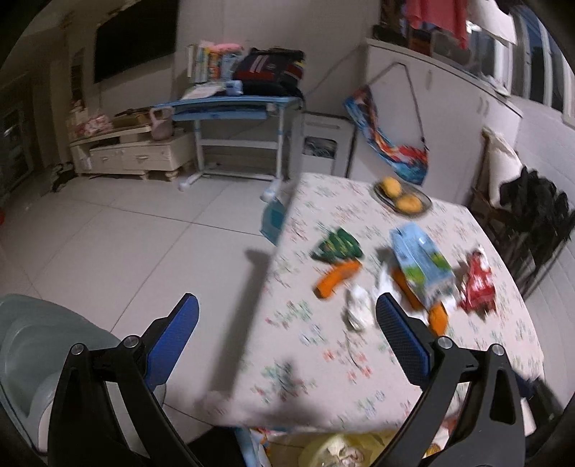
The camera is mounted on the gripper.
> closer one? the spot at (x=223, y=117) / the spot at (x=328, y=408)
the spot at (x=328, y=408)
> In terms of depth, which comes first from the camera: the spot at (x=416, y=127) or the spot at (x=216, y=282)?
the spot at (x=216, y=282)
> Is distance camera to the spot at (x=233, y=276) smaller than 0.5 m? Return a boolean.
false
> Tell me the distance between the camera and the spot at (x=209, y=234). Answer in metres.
~1.012 m
